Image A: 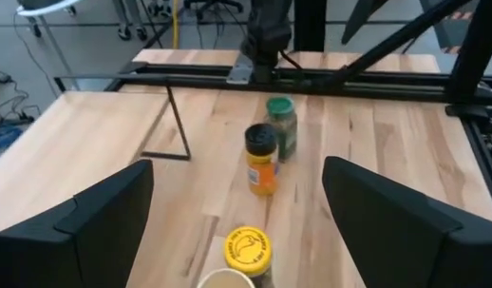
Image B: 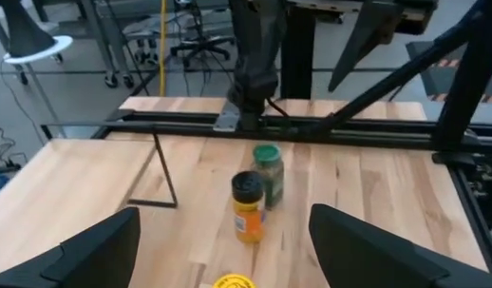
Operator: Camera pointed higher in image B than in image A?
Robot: yes
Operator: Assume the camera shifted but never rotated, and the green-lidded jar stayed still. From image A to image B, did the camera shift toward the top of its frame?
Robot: yes
